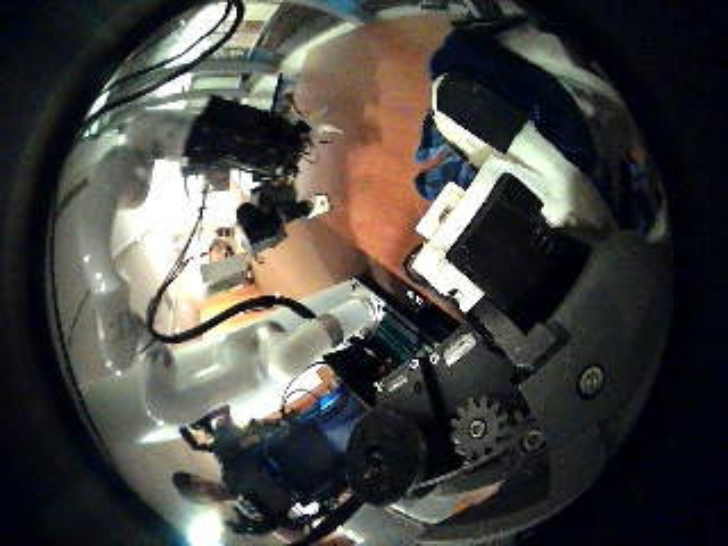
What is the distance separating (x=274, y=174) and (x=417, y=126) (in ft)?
0.80

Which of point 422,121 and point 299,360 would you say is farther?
point 299,360

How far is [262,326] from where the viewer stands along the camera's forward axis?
1.211ft

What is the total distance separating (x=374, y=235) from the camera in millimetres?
364

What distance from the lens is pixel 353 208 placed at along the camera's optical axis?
38.3 cm

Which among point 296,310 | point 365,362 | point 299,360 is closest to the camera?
point 299,360

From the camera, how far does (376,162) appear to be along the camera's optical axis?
30.6 centimetres

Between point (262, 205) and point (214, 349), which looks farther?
point (214, 349)

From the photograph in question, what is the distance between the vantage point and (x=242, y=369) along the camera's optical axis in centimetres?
28.0

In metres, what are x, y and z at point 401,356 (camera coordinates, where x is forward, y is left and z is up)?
(0.474, -0.131, -0.262)

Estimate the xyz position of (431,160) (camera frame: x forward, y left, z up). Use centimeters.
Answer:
(23.4, -11.8, 17.4)

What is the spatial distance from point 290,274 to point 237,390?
105.41 inches

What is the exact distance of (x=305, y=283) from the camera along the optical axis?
2.40m

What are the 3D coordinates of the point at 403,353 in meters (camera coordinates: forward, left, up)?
(0.463, -0.134, -0.250)

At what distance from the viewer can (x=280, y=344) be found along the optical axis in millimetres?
337

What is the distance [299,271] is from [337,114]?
233.1cm

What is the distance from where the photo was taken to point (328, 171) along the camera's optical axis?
408 millimetres

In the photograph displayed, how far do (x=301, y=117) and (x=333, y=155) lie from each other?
0.20 meters

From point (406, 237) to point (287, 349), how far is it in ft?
1.10

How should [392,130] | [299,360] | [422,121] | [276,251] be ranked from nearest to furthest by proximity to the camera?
[422,121]
[392,130]
[299,360]
[276,251]

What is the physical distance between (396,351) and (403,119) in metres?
0.57

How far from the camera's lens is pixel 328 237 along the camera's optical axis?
172.0 centimetres

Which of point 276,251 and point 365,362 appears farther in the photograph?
point 276,251
